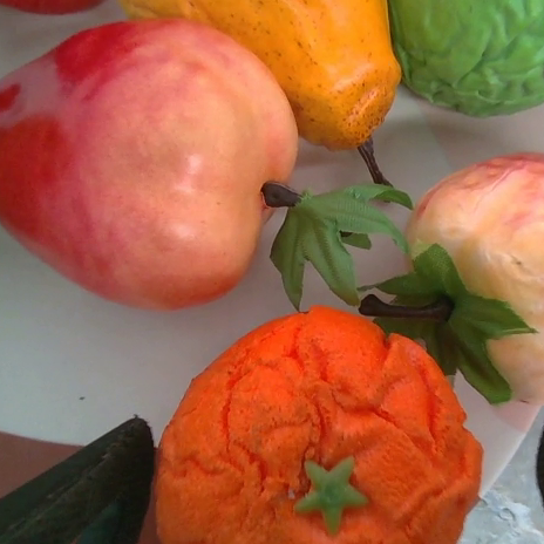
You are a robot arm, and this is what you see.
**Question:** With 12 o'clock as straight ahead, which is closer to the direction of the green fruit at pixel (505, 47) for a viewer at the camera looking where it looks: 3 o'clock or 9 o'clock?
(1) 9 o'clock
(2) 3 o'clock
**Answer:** 2

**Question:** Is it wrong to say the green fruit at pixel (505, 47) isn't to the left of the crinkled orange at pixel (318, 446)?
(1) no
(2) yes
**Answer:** 1

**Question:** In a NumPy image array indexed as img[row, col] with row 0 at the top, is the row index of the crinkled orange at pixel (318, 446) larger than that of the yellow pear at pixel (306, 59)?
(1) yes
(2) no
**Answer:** 1

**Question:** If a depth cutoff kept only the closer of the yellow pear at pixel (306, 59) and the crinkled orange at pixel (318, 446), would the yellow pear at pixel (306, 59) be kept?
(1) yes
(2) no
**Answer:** 2

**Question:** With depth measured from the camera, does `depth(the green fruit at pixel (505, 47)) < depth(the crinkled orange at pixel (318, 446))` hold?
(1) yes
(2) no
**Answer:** 2

